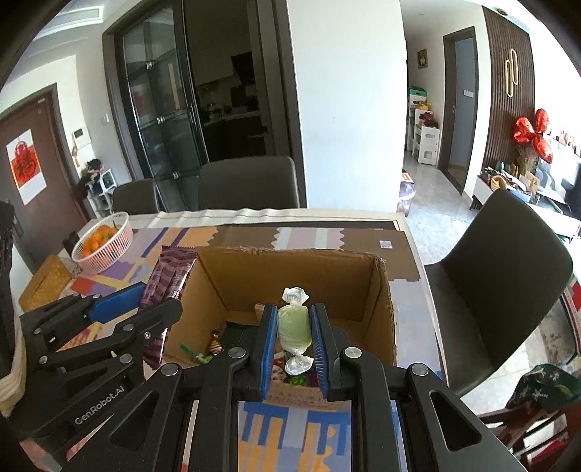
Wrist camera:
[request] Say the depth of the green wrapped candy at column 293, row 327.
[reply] 11.4 cm
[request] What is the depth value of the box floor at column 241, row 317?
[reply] 35.4 cm
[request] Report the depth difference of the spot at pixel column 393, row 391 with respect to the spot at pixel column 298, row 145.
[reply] -114.9 cm
